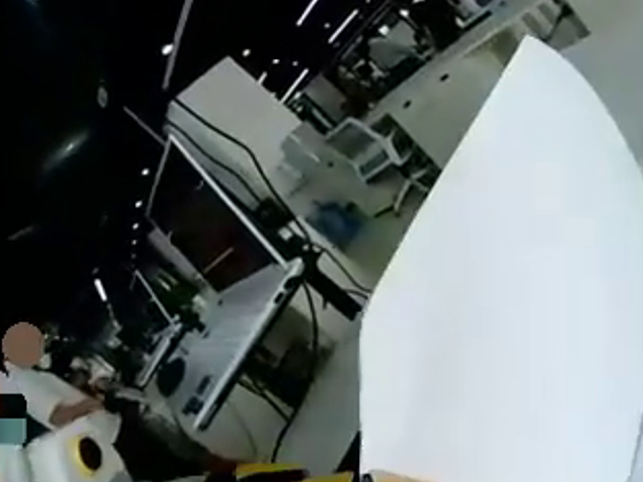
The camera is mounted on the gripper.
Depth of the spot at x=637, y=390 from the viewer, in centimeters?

Around 17.8 centimeters.

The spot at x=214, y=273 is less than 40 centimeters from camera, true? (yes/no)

No.

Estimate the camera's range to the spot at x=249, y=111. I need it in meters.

Around 4.586 meters.

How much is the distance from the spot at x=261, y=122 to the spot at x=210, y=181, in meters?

Around 4.246 meters.

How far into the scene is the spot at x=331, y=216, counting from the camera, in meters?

Around 3.987 meters.

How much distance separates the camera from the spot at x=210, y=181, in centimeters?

Around 54.9 centimeters.

